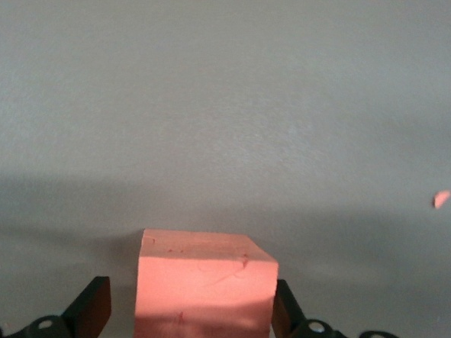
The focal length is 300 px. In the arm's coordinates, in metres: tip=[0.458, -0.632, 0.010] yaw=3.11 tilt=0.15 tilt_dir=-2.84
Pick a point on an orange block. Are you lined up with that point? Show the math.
Orange block: at (203, 293)
Spot straight below the gripper: (190, 298)
Error right in the image ≈ 0.002 m
Error up in the image ≈ 0.019 m
Image right, in the arm's axes = (cos(yaw), sin(yaw)) = (cos(3.11), sin(3.11)) = (-1.000, 0.032)
Image up, in the arm's axes = (-sin(yaw), cos(yaw)) = (-0.032, -1.000)
Move = error right * image right + error up * image up = 0.002 * (-1.000, 0.032) + 0.019 * (-0.032, -1.000) = (-0.003, -0.019) m
New position = tip + move = (0.458, -0.632) + (-0.003, -0.019) = (0.455, -0.651) m
Distance to move = sqrt((-0.003)^2 + (-0.019)^2) = 0.019 m
Lined up (within 0.02 m)? 0.019 < 0.02, so yes
